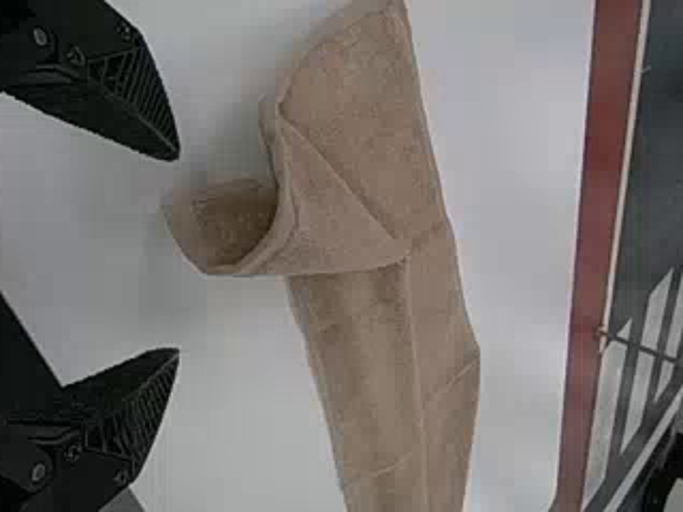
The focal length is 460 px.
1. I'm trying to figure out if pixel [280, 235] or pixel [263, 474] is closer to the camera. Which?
Pixel [280, 235].
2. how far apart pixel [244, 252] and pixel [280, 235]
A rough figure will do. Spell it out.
Six centimetres.
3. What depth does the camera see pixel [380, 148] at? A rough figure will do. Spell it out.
Thirty-four centimetres.
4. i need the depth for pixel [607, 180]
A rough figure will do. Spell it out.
Two hundred seventy centimetres.
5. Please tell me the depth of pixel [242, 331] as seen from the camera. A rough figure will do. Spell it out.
Thirty-two centimetres.
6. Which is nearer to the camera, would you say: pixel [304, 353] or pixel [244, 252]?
Pixel [244, 252].
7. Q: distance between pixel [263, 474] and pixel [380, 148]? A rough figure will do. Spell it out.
Twenty-seven centimetres.
